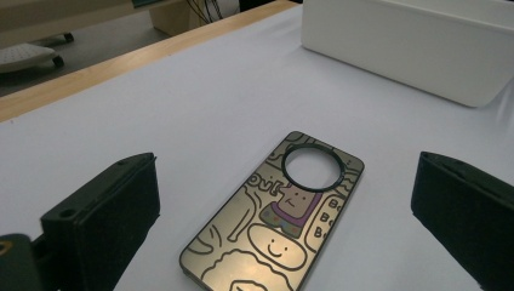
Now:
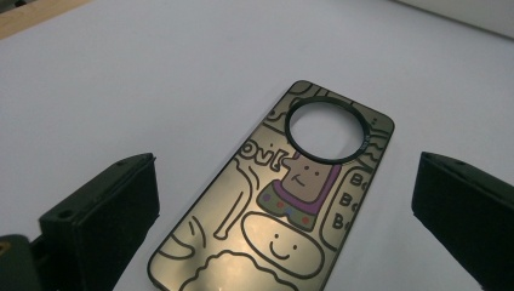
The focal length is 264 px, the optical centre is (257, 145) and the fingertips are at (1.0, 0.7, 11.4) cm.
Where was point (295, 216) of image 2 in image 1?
[286, 227]
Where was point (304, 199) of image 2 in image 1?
[294, 216]
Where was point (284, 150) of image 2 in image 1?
[280, 181]
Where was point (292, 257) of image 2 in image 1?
[284, 255]
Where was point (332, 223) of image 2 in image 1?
[314, 233]
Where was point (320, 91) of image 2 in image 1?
[309, 139]
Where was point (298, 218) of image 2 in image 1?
[289, 229]
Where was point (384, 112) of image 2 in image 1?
[357, 156]
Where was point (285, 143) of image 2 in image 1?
[281, 176]
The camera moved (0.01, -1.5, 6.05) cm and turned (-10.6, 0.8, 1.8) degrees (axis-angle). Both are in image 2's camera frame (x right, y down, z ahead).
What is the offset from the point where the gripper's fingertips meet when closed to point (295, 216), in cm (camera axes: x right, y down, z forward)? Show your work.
Same point in image 1: (286, 227)
Lens distortion: small
With the camera's turn undone = (286, 227) rotated by (10.6, -0.8, -1.8) degrees = (283, 175)
Disparity in y = 175 − 216 = -41 px
Pixels from centre = 175 − 145 = 30 px
Depth = (focal length × move down − pixels from centre × move ahead) ÷ disparity = (264 × (-1.5) − 30 × 6.05) ÷ (-41) = (-396 − 181.5) ÷ (-41) = -577.5 ÷ (-41) = 14.1 cm
Right of the camera = (x − centre x) × depth ÷ focal length = (295 − 257) × 14.1 ÷ 264 = 2.0 cm
Down from the camera = (y − centre y) × depth ÷ focal length = (216 − 145) × 14.1 ÷ 264 = 3.8 cm
Offset = (right, down, depth) − fingertips = (2.0, 3.8, 14.1) − (1.0, 0.7, 11.4) = (1.0, 3.1, 2.7) cm
Between the fingers? no
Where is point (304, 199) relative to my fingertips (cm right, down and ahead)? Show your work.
Same point in image 1: (294, 216)
Lens distortion: small
With the camera's turn undone = (294, 216) rotated by (10.6, -0.8, -1.8) degrees = (291, 164)
Disparity in y = 164 − 199 = -35 px
Pixels from centre = 164 − 145 = 19 px
Depth = (focal length × move down − pixels from centre × move ahead) ÷ disparity = (264 × (-1.5) − 19 × 6.05) ÷ (-35) = (-396 − 114.95) ÷ (-35) = -510.95 ÷ (-35) = 14.6 cm
Right of the camera = (x − centre x) × depth ÷ focal length = (304 − 257) × 14.6 ÷ 264 = 2.6 cm
Down from the camera = (y − centre y) × depth ÷ focal length = (199 − 145) × 14.6 ÷ 264 = 3.0 cm
Offset = (right, down, depth) − fingertips = (2.6, 3.0, 14.6) − (1.0, 0.7, 11.4) = (1.6, 2.3, 3.2) cm
Between the fingers? no
